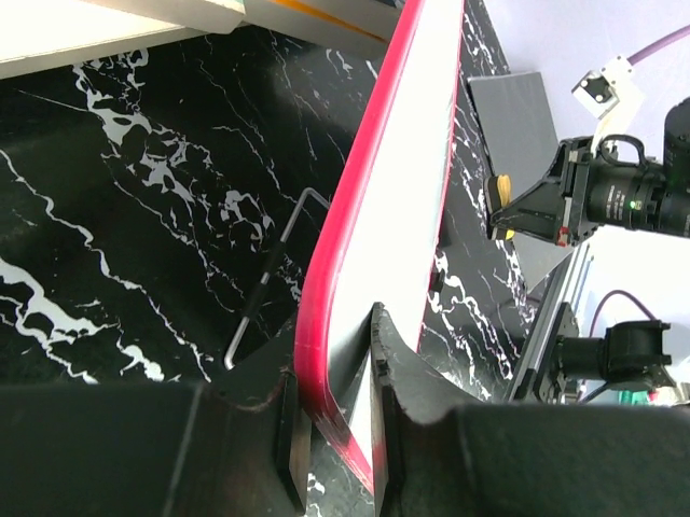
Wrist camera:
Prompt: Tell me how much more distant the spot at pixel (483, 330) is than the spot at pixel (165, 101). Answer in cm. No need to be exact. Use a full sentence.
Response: The front-to-back separation from the spot at pixel (165, 101) back to the spot at pixel (483, 330) is 24 centimeters.

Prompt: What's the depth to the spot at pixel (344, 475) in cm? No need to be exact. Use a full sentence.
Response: The range from the camera to the spot at pixel (344, 475) is 33 centimeters.

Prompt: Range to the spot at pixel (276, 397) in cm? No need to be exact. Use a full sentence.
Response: The depth of the spot at pixel (276, 397) is 7 centimeters.

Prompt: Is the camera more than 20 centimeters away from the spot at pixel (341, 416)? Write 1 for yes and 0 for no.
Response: 0

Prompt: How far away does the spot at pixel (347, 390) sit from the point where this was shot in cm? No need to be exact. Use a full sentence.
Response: Looking through the camera, the spot at pixel (347, 390) is about 11 centimeters away.

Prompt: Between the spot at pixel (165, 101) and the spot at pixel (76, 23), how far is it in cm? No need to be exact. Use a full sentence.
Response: Going straight from the spot at pixel (76, 23) to the spot at pixel (165, 101) covers 9 centimeters.

